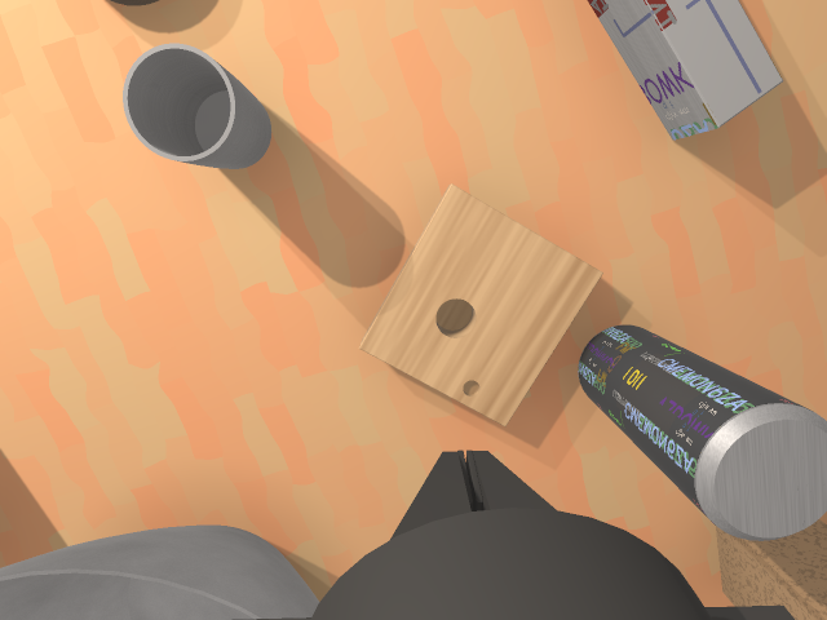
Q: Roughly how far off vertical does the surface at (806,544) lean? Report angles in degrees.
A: 0 degrees
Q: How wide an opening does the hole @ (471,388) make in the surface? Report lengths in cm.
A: 1 cm
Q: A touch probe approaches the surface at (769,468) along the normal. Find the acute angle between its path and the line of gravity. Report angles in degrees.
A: 0 degrees
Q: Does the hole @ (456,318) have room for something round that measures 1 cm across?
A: yes
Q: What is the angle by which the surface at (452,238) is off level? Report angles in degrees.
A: 0 degrees
